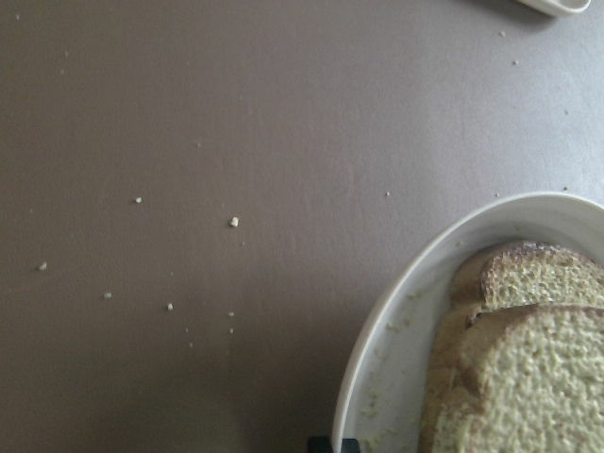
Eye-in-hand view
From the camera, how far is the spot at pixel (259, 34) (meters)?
Roughly 0.215 meters from the viewpoint.

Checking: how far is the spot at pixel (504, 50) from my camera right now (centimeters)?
Depth: 28.3 centimeters.

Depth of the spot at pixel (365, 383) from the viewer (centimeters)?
17.1 centimeters from the camera.

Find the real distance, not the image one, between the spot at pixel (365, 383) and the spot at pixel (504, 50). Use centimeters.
23.3 centimeters

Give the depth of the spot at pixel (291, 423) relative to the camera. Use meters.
It's roughly 0.186 meters from the lens.

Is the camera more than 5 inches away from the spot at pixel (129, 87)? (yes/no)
yes

